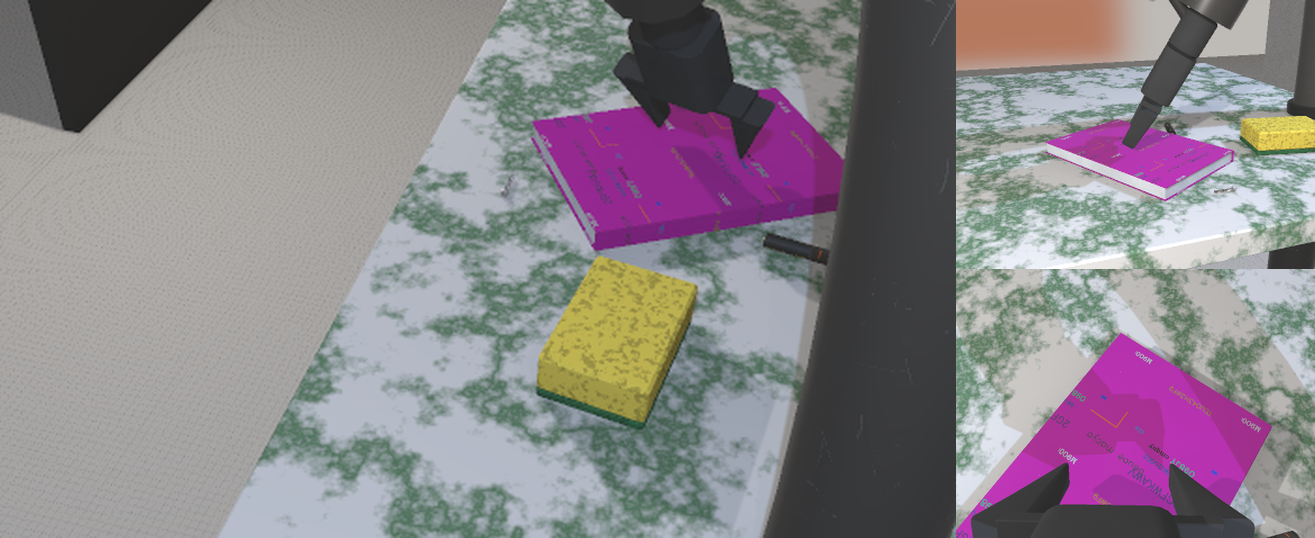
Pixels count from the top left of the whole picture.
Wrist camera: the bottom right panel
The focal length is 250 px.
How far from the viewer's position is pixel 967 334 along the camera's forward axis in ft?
0.736

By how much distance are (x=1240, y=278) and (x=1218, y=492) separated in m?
0.210

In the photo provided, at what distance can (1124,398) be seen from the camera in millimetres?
195

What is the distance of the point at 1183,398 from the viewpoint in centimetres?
19.8

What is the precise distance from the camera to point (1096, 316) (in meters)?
0.237

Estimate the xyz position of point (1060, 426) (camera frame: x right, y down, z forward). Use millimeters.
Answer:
(-56, 17, 185)

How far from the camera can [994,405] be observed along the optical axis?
20.4cm

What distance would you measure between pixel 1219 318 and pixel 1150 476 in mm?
163

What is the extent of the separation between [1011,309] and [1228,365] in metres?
0.207

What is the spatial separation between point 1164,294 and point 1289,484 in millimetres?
198

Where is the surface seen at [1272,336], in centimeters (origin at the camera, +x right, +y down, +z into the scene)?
(12.6, -6.1, 23.9)

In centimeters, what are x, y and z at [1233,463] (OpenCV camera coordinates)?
(7.0, 4.4, 18.3)

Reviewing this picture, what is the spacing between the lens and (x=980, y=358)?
8.54 inches

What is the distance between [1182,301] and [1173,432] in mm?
136

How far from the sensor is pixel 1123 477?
176mm

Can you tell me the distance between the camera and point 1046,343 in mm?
225

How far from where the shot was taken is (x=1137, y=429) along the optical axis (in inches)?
7.38

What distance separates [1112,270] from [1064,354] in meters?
0.105
